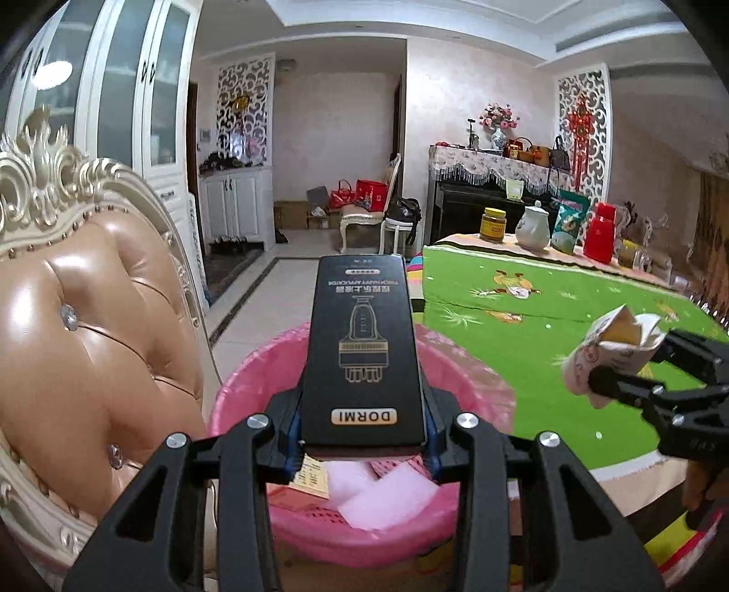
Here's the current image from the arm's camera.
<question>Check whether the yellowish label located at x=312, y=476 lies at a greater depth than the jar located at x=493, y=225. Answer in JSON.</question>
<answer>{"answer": false}</answer>
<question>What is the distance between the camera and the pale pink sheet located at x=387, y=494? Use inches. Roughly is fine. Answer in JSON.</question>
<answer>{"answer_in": 8}</answer>
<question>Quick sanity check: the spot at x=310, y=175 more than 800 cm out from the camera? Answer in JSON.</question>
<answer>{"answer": false}</answer>
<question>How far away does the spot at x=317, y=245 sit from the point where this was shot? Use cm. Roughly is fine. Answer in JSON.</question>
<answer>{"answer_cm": 332}</answer>
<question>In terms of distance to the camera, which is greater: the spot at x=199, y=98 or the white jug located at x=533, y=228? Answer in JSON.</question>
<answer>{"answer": "spot at x=199, y=98"}</answer>
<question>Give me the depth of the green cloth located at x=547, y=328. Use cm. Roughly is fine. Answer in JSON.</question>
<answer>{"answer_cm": 40}</answer>
